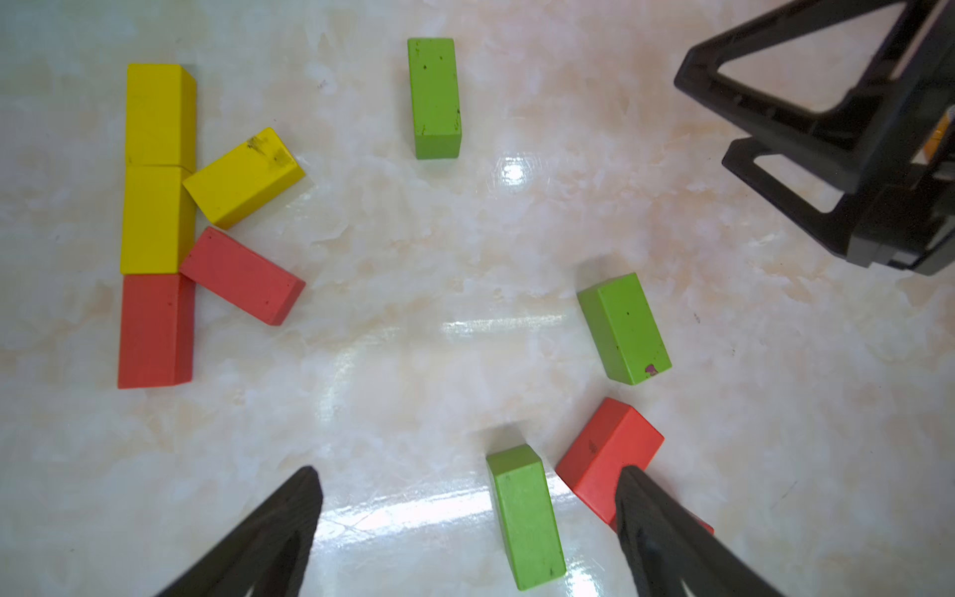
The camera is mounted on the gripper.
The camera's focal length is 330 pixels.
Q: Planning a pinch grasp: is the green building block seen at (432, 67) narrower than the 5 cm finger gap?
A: Yes.
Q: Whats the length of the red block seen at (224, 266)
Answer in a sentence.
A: In the real world, the longest dimension of the red block seen at (224, 266) is about 6.4 cm.
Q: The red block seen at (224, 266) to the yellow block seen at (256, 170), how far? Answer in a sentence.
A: Taking depth into account, the red block seen at (224, 266) and the yellow block seen at (256, 170) are 5.7 cm apart.
